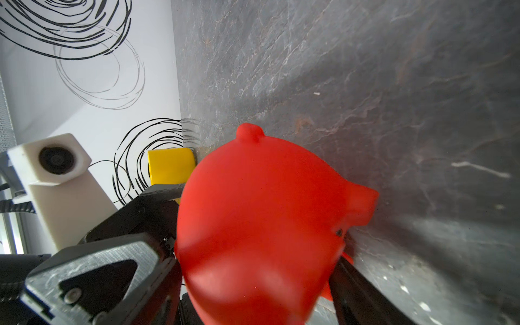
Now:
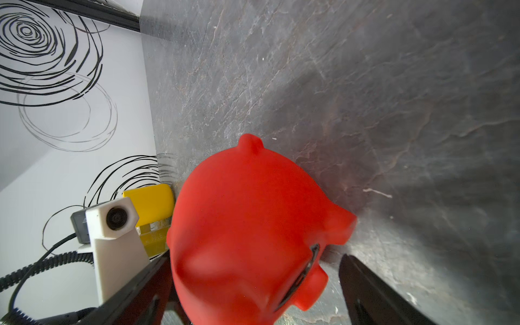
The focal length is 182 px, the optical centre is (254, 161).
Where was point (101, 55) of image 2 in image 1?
[129, 8]
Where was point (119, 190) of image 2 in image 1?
[145, 150]
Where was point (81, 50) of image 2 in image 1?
[111, 2]
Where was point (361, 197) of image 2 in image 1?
[445, 173]
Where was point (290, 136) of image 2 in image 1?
[340, 88]
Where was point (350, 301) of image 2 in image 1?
on the gripper
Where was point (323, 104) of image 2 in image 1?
[402, 37]
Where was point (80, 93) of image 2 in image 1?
[110, 49]
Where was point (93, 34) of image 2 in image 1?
out of view
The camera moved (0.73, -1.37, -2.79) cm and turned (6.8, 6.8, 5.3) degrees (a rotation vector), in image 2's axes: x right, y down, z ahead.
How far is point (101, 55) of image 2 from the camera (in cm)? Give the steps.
In image 1: (129, 8)
Lens distortion: small, but non-square pixels can throw off triangulation
Depth by eye: about 53.6 cm
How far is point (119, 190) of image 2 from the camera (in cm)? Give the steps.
In image 1: (145, 150)
Lens distortion: small
With the camera's turn undone = (145, 150) rotated by (-6.8, -6.8, -5.3) degrees = (113, 184)
Disparity in x = 113 - 119 = -6 px, too small to triangulate
Depth by eye: about 54.6 cm
